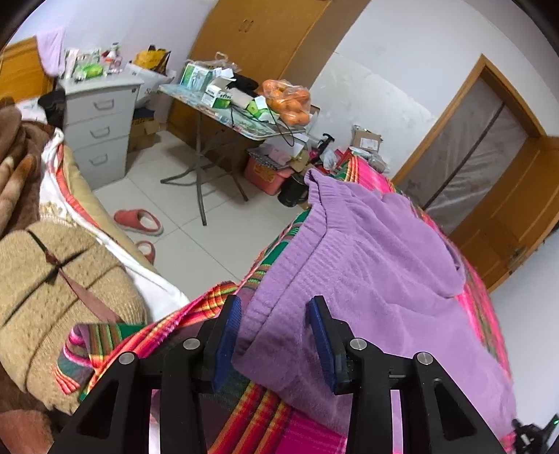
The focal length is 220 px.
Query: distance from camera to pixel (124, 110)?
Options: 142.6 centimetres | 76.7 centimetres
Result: 76.7 centimetres
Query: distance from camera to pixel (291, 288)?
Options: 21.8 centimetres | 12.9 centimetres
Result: 12.9 centimetres
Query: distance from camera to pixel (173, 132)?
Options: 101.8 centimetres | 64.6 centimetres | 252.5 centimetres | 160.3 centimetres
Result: 160.3 centimetres
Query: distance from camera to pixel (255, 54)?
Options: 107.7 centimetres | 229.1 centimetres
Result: 107.7 centimetres
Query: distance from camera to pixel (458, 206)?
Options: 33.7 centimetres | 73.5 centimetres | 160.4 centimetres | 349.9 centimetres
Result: 160.4 centimetres
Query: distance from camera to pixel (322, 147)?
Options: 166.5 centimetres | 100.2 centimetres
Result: 166.5 centimetres
